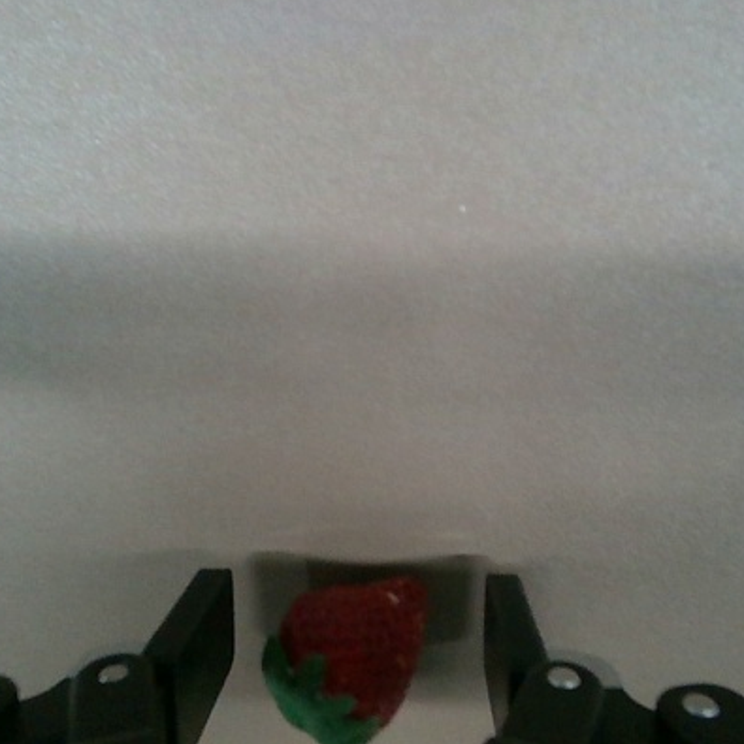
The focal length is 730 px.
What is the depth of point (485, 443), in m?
0.154
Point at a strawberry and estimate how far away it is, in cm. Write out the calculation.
Position in the image: (341, 662)
Endpoints: (290, 611), (406, 688)
Apparent span = sqrt((406 - 290)^2 + (688 - 611)^2) = 139 px
Real span ≈ 2.7 cm
Distance = focal length * real span / apparent span = 730 * 2.7 / 139 = 14.2 cm
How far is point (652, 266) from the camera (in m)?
0.146
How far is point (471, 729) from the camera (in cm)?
16.7
